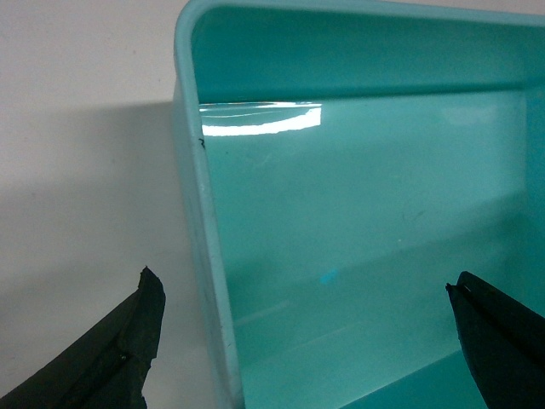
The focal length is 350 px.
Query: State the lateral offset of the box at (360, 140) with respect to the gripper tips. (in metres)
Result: 0.04 right
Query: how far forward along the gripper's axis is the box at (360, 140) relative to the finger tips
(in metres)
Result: 0.14
